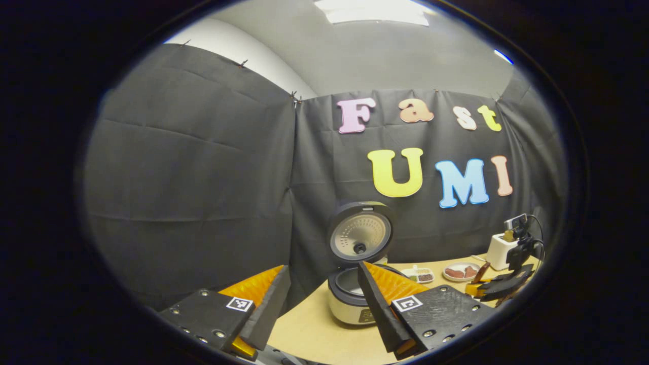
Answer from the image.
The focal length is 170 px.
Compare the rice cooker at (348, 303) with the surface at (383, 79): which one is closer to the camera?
the rice cooker at (348, 303)

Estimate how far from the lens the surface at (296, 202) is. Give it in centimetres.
110.3 cm

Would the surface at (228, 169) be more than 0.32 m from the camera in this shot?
yes

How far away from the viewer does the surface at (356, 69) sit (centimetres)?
209.2 cm

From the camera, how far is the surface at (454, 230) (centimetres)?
73.8 cm

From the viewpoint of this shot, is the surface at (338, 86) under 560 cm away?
yes

